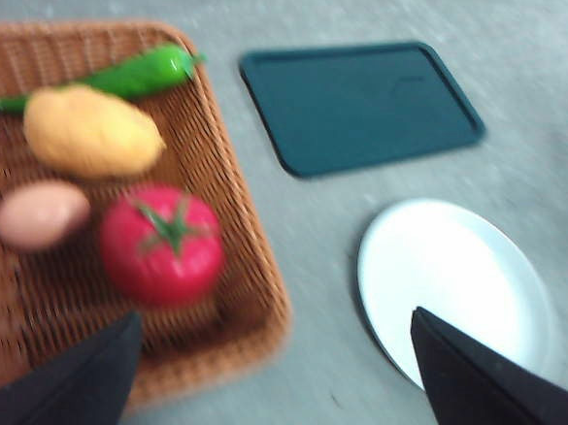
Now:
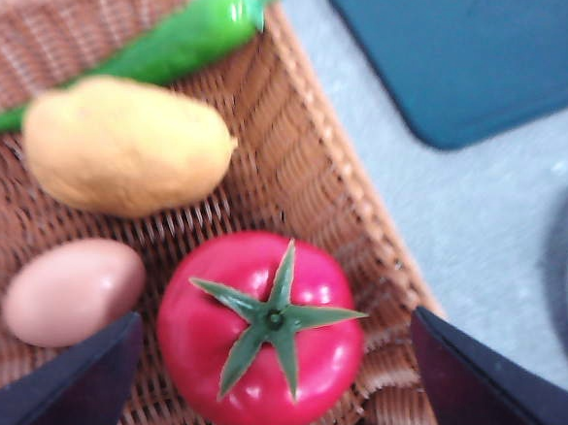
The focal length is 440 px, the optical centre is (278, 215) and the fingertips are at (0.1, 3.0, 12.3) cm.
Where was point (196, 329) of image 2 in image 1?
[125, 229]
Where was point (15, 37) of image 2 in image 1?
[22, 52]
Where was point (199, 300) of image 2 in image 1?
[129, 214]
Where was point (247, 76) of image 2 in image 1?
[177, 107]
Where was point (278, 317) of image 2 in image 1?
[175, 232]
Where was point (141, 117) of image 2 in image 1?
[107, 114]
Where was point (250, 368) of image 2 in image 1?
[155, 252]
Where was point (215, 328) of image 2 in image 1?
[136, 229]
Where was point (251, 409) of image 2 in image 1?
[153, 273]
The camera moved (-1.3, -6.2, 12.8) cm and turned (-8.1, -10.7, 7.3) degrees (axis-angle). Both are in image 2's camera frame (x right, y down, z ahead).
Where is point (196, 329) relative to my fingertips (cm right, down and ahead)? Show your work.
In image 1: (125, 229)
Lens distortion: small
With the camera's turn undone = (125, 229) rotated by (8.1, 10.7, -7.3) degrees = (211, 181)
Parallax in y = 181 - 329 = -148 px
Pixels from centre = 181 - 215 = -34 px
Depth = (focal length · move down - pixels from centre · move ahead) / parallax = (440 · (-6.2) - (-34) · 12.8) / (-148) = (-2728 - (-435.2)) / (-148) = -2292.8 / (-148) = 15.5 cm
Right of the camera = (x - centre x) · depth / focal length = (196 - 278) · 15.5 / 440 = -2.9 cm
Down from the camera = (y - centre y) · depth / focal length = (329 - 215) · 15.5 / 440 = 4.0 cm
From the fingertips = (right, down, depth) - fingertips = (-2.9, 4.0, 15.5) - (0.1, 3.0, 12.3) = (-3.0, 1.0, 3.2) cm
Between the fingers? no
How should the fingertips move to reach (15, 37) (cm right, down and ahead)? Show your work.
In image 1: (22, 52)
Lens distortion: small
With the camera's turn undone = (22, 52) rotated by (8.1, 10.7, -7.3) degrees = (90, 24)
Parallax in x = 90 - 15 = 75 px
Pixels from centre = 90 - 278 = -188 px
Depth = (focal length · move right - pixels from centre · move ahead) / parallax = (440 · (-1.3) - (-188) · 12.8) / 75 = (-572 - (-2406.4)) / 75 = 1834.4 / 75 = 24.5 cm
Right of the camera = (x - centre x) · depth / focal length = (15 - 278) · 24.5 / 440 = -14.6 cm
Down from the camera = (y - centre y) · depth / focal length = (37 - 215) · 24.5 / 440 = -9.9 cm
From the fingertips = (right, down, depth) - fingertips = (-14.6, -9.9, 24.5) - (0.1, 3.0, 12.3) = (-14.7, -12.9, 12.2) cm
Between the fingers? no
